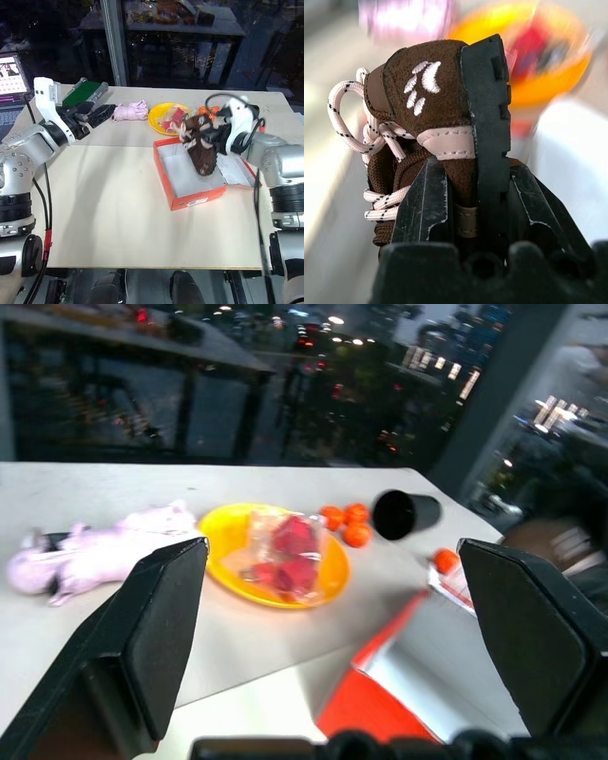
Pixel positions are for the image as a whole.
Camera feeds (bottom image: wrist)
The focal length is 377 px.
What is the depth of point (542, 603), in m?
0.070
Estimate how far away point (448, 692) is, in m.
0.362
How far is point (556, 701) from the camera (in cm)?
6.7
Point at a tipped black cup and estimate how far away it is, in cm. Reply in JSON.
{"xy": [404, 513], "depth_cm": 62.3}
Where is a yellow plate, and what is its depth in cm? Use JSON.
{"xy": [221, 568], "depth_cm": 41.4}
